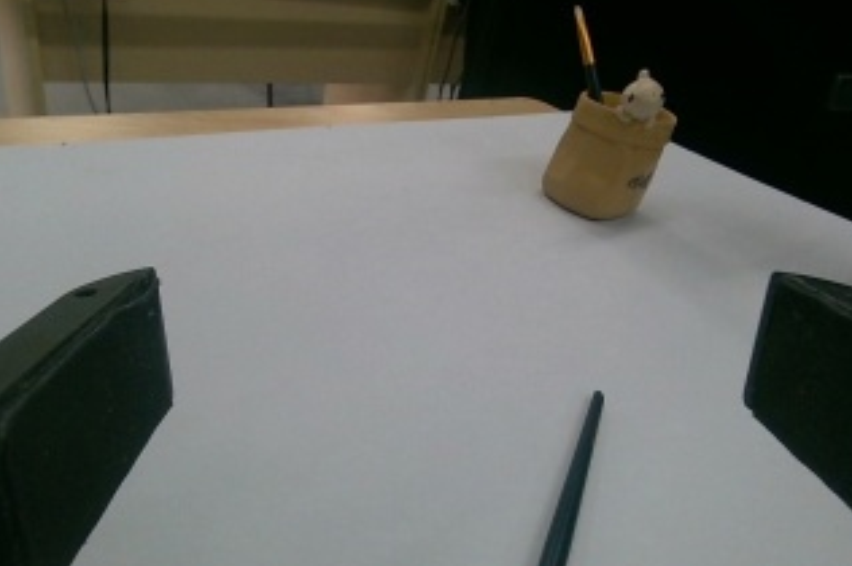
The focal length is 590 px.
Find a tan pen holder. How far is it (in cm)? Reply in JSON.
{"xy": [607, 152], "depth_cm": 41.1}
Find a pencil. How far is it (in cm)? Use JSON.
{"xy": [562, 535], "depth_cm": 19.3}
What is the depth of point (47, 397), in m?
0.06
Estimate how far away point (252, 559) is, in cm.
17.3
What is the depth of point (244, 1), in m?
1.54
